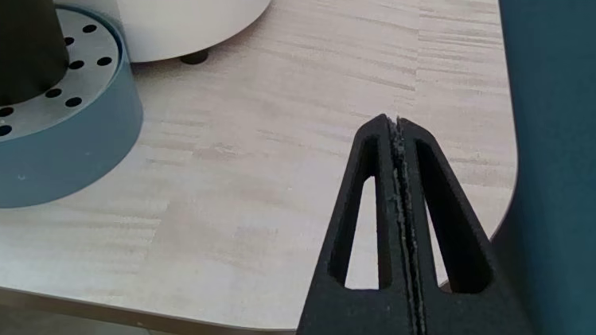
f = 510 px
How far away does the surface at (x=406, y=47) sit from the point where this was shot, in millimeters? Maybe 370 mm.
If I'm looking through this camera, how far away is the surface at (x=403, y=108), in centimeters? I'd estimate 32.7 cm.
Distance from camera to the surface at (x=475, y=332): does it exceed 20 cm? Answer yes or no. no
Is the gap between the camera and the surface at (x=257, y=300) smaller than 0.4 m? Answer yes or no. yes
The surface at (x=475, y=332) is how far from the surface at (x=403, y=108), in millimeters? Close to 266 mm.
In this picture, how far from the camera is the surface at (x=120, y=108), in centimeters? Looks like 29.3 cm.
